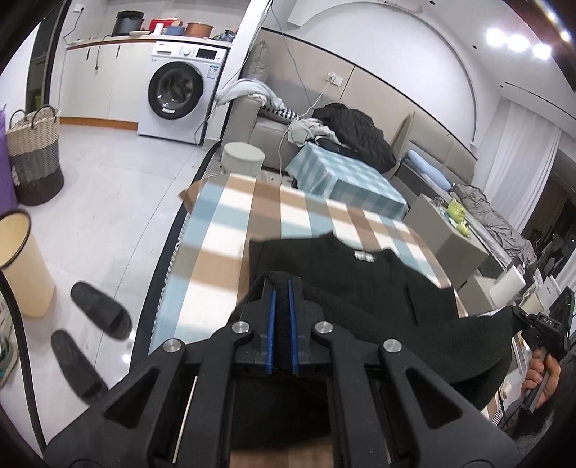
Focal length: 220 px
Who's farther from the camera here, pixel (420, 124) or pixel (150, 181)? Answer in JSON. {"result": "pixel (420, 124)"}
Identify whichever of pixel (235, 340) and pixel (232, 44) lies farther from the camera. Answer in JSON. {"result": "pixel (232, 44)"}
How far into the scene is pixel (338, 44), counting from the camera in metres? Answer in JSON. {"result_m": 1.80}
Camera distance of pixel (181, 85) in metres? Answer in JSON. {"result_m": 1.45}
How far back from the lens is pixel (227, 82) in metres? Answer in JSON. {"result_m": 1.53}
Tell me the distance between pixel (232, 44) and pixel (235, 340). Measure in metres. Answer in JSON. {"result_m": 1.98}
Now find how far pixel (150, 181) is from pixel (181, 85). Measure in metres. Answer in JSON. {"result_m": 0.92}
